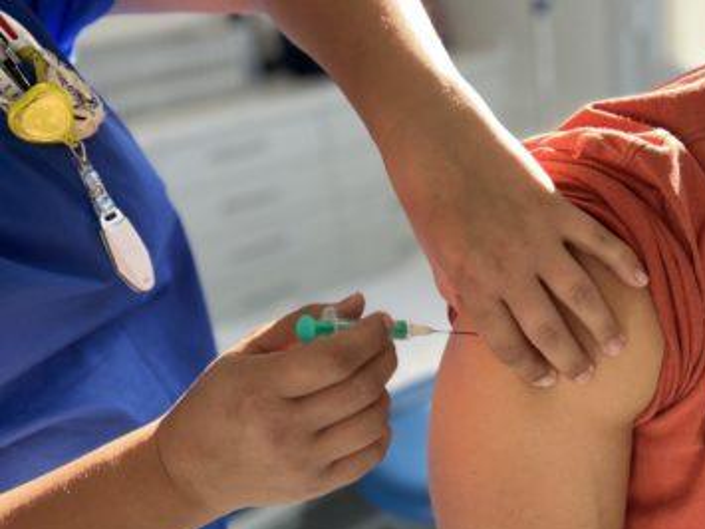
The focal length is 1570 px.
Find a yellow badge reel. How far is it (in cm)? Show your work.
Location: (42, 116)
Edges: (8, 112), (74, 118)
Size in the image = √((74 − 8)² + (118 − 112)²) = 66 px
Actual size ≈ 3.6 cm
Depth = focal length × actual size ÷ size in the image = 1570 × 3.6 ÷ 66 = 85.6 cm
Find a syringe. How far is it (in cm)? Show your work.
Location: (342, 325)
Edges: (294, 327), (473, 333)
Size in the image = √((473 − 294)² + (333 − 327)²) = 179 px
Actual size ≈ 9.2 cm
Depth = focal length × actual size ÷ size in the image = 1570 × 9.2 ÷ 179 = 80.7 cm
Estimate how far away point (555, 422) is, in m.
0.812
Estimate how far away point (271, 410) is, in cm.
77.2
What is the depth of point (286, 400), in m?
0.776
